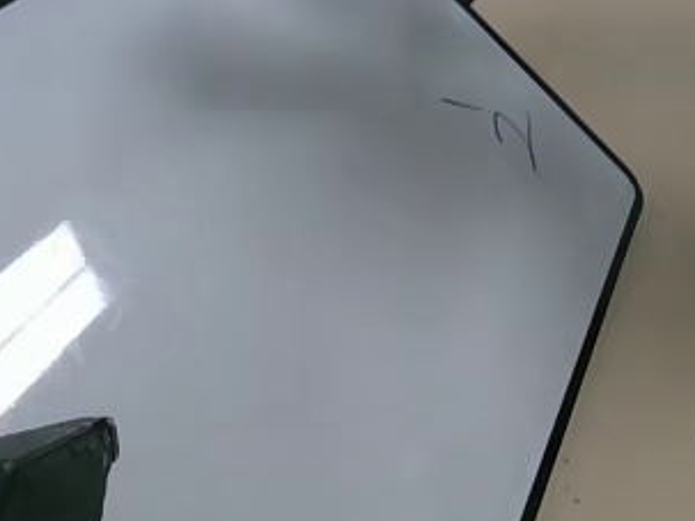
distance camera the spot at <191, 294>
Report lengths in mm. About 220 millimetres.
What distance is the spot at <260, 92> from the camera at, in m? About 0.272 metres.
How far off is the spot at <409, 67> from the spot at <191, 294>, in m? About 0.143 metres.
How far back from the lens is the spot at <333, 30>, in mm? About 310 millimetres.
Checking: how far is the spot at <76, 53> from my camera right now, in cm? About 23.7 centimetres.
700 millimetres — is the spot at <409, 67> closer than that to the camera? Yes.
